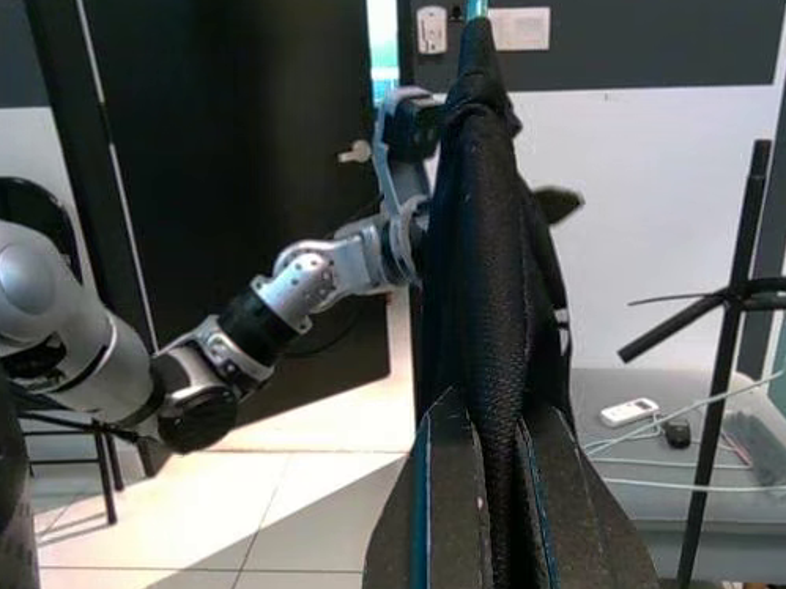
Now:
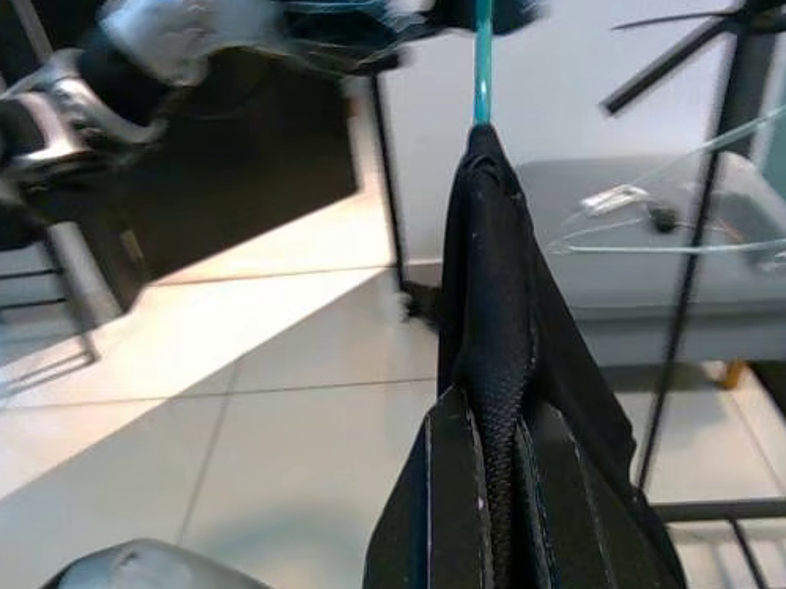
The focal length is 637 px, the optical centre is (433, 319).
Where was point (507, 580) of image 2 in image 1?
on the gripper
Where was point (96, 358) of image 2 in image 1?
[116, 520]
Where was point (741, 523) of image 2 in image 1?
out of view
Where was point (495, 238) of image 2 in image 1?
on the gripper
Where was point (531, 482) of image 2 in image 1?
on the gripper
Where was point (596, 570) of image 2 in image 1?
on the gripper
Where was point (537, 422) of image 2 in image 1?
on the gripper
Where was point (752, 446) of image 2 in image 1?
out of view
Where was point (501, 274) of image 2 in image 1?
on the gripper
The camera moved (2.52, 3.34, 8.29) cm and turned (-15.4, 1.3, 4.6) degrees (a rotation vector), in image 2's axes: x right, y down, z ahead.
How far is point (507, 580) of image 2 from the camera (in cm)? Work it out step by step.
Match in image 1: it moves with the camera, so can't triangulate
Depth: about 6.9 cm
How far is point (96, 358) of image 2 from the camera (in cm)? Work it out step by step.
Match in image 1: (116, 520)
Lens distortion: small
Without the rotation = (116, 520) rotated by (15.4, -1.3, -4.6) degrees = (124, 368)
Disparity in x = 124 - 96 = 28 px
Pixels from centre = 124 - 433 = -309 px
Depth = (focal length * move right - pixels from centre * move ahead) / disparity = (637 * 2.52 - (-309) * 8.29) / 28 = (1605.24 - (-2561.61)) / 28 = 4166.85 / 28 = 148.8 cm
